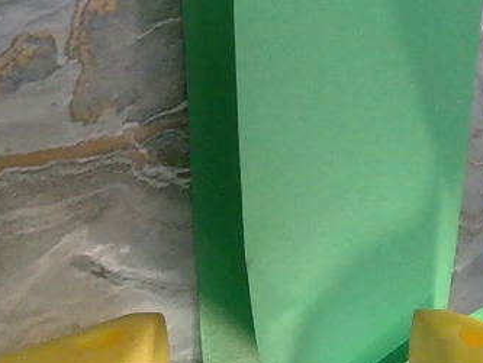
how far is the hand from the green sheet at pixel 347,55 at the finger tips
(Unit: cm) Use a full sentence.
From the end effector fingertips to the green sheet at pixel 347,55 it is 5.1cm.
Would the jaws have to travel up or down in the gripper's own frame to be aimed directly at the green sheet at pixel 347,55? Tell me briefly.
Move the gripper up.
